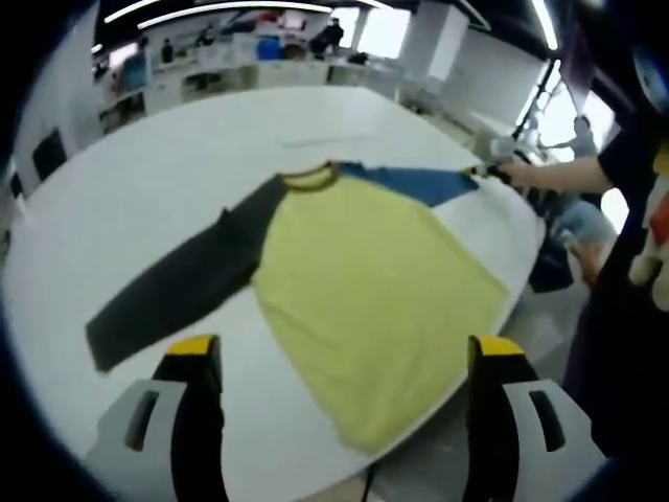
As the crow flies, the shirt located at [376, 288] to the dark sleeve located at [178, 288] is 27 cm.
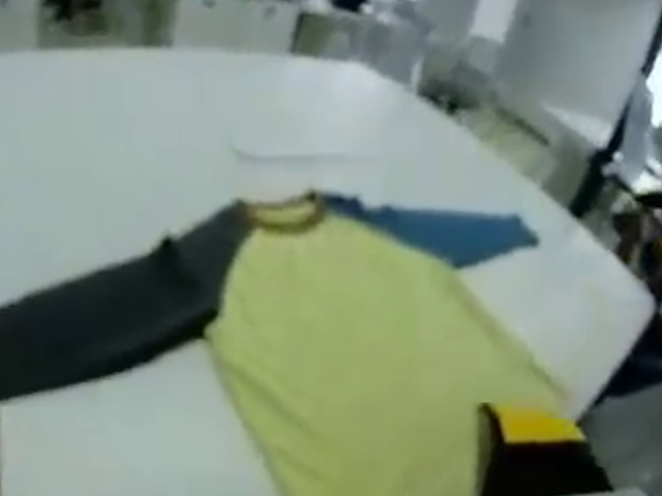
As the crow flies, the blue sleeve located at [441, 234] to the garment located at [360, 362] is 31 cm.
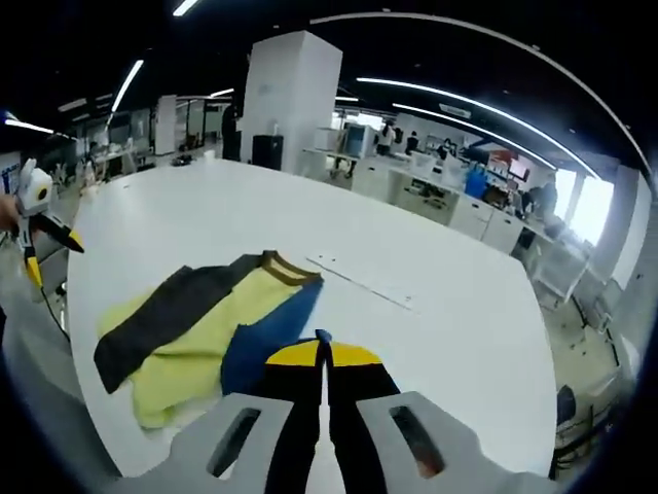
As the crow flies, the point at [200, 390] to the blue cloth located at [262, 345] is 12 cm.
